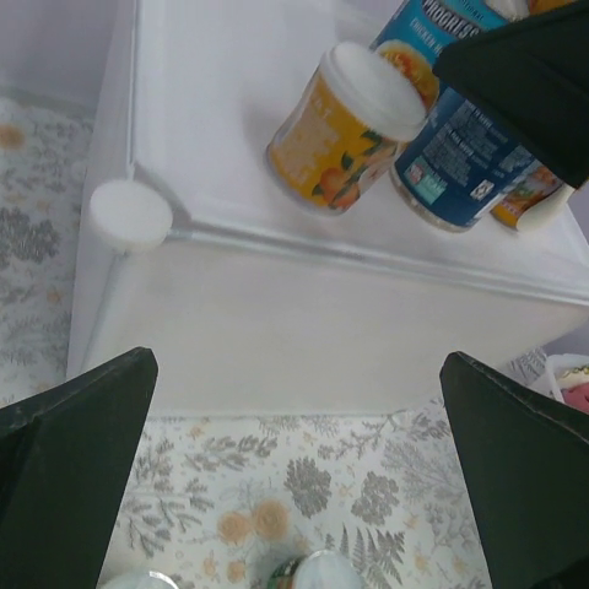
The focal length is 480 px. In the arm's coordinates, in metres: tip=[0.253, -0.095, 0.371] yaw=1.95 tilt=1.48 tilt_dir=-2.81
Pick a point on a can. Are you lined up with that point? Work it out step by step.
Can: pixel (357, 113)
Spot straight below the gripper: (102, 528)
Error right in the picture ≈ 0.031 m
Error up in the picture ≈ 0.140 m
Picture right, in the arm's axes = (cos(yaw), sin(yaw)) = (cos(1.95), sin(1.95)) = (-0.370, 0.929)
Picture up, in the arm's axes = (-sin(yaw), cos(yaw)) = (-0.929, -0.370)
Move = error right × picture right + error up × picture up = 0.031 × (-0.370, 0.929) + 0.140 × (-0.929, -0.370) = (-0.142, -0.023) m
Target = tip + move = (0.253, -0.095) + (-0.142, -0.023) = (0.111, -0.118) m
Length of the move = √((-0.142)² + (-0.023)²) = 0.144 m
Lined up (within 0.02 m)? 0.144 ≥ 0.02, so no
